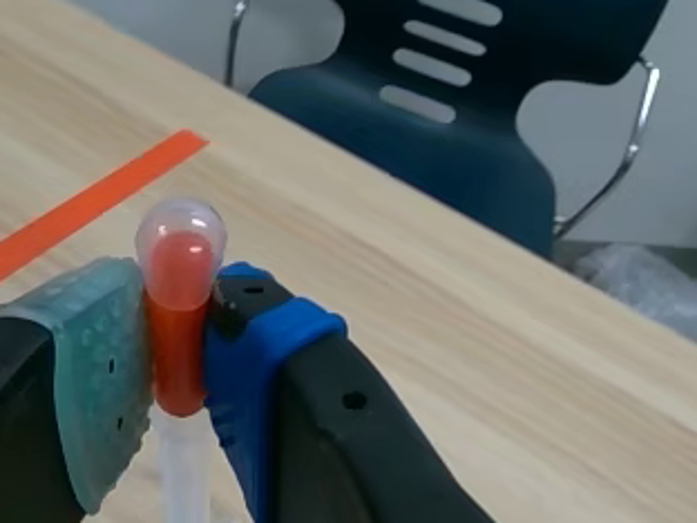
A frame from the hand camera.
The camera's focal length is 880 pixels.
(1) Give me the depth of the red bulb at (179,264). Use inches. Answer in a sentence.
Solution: In camera coordinates, the red bulb at (179,264) has a depth of 4.5 inches.
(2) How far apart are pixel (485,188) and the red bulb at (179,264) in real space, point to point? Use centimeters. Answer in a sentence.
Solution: Measured in 3D, the distance from pixel (485,188) to the red bulb at (179,264) is 105.5 centimeters.
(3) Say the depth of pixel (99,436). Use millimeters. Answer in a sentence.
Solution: In this image, the depth of pixel (99,436) is roughly 107 millimeters.
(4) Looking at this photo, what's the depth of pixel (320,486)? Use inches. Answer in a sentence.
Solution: Pixel (320,486) lies at roughly 3.3 inches from the camera.
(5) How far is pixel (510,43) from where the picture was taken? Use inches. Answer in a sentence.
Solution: From where the picture was taken, pixel (510,43) is about 45.1 inches away.
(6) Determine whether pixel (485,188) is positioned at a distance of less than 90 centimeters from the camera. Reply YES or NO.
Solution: NO
